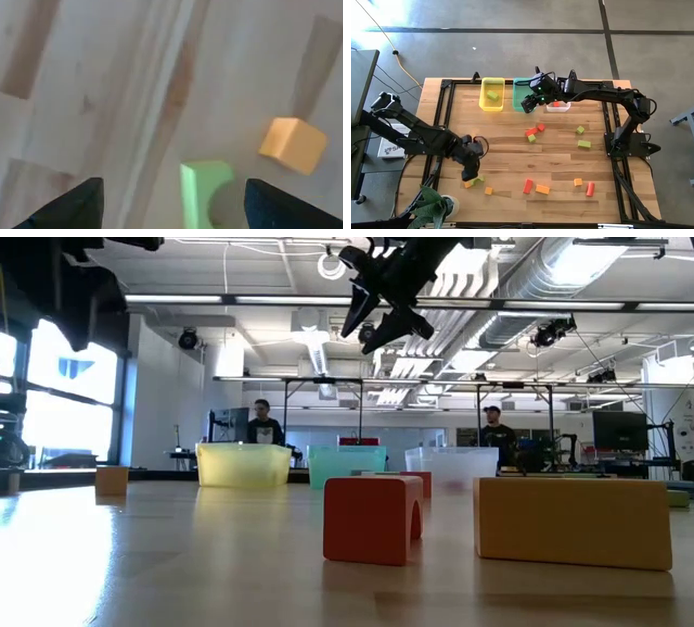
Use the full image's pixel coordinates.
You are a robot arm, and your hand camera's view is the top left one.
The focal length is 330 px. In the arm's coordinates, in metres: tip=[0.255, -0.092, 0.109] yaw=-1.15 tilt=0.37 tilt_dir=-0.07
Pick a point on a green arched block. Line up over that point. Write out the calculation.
Green arched block: at (197, 210)
Where the gripper would land: (135, 161)
Offset right in the picture ≈ 0.037 m
Offset up in the picture ≈ -0.031 m
Picture right, in the arm's axes = (cos(yaw), sin(yaw)) = (cos(-1.15), sin(-1.15)) = (0.408, -0.913)
Picture up, in the arm's axes = (-sin(yaw), cos(yaw)) = (0.913, 0.408)
Move = offset right × picture right + offset up × picture up = 0.037 × (0.408, -0.913) + (-0.031) × (0.913, 0.408) = (-0.013, -0.046) m
New position = tip + move = (0.255, -0.092) + (-0.013, -0.046) = (0.242, -0.138) m
Length of the move = √((-0.013)² + (-0.046)²) = 0.048 m
Lined up before moving (within 0.02 m)? 0.048 ≥ 0.02, so no
